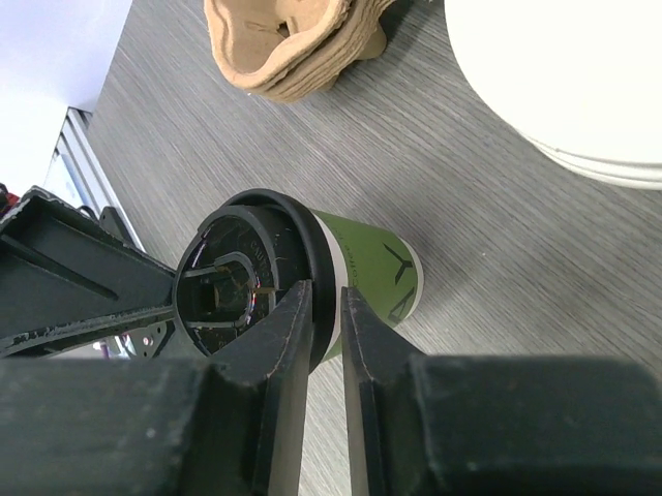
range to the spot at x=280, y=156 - 32.4 cm
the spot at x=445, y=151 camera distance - 23.9 cm
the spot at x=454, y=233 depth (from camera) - 23.5 cm
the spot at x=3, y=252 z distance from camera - 16.6 cm
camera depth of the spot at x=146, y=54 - 46.0 cm
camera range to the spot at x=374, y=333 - 9.7 cm
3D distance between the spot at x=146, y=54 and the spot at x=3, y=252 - 37.8 cm
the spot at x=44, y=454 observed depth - 3.0 cm
